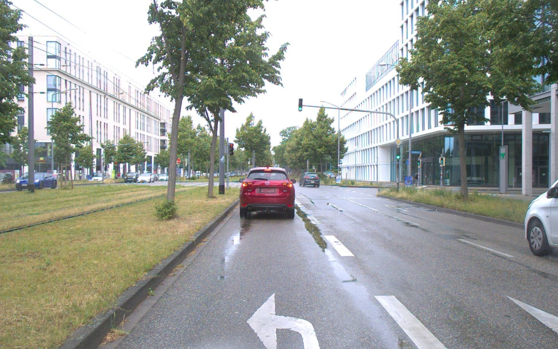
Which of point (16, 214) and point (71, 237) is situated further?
point (16, 214)

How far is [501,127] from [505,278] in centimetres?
5664

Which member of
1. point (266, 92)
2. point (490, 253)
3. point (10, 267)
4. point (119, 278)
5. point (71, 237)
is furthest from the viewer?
point (266, 92)

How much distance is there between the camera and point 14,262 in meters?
7.59

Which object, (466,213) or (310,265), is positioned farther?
(466,213)

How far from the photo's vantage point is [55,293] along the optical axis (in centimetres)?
548

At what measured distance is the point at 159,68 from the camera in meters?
14.7

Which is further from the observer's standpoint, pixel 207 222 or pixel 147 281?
pixel 207 222

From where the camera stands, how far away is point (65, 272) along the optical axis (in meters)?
6.81

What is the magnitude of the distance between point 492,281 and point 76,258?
631 cm

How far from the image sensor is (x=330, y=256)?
29.6 ft

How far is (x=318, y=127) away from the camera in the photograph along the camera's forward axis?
77754 millimetres

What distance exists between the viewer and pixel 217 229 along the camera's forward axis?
43.2ft

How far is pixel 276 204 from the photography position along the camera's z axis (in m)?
15.8

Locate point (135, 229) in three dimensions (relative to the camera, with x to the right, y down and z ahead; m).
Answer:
(-3.40, 1.24, 11.81)

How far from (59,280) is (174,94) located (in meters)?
8.28

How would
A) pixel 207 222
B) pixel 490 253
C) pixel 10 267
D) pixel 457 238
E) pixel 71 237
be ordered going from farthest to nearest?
pixel 207 222
pixel 457 238
pixel 71 237
pixel 490 253
pixel 10 267

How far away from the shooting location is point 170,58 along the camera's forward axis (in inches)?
549

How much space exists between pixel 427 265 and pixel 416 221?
25.1ft

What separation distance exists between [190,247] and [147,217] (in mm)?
6272

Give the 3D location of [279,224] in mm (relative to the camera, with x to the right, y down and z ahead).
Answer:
(21, 1394, 14763)

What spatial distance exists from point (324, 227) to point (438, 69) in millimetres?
11912

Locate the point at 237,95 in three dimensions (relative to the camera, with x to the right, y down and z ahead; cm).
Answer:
(-192, -341, 2272)
